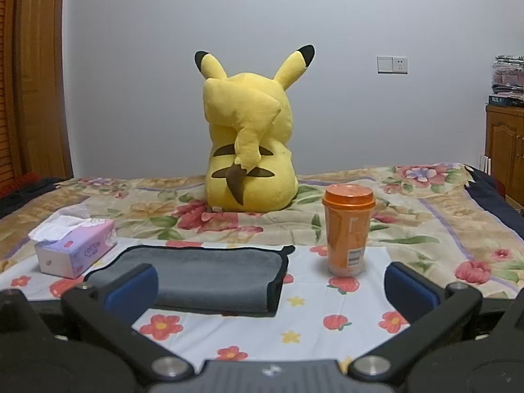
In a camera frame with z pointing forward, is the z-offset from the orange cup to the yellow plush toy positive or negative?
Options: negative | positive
positive
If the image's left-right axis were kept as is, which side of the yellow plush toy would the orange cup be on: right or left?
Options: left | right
right
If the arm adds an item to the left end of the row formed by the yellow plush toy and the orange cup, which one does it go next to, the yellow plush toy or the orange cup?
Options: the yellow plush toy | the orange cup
the yellow plush toy
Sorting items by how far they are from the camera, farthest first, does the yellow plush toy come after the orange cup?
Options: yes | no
no
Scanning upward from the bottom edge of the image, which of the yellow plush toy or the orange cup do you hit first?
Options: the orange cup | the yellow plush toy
the orange cup
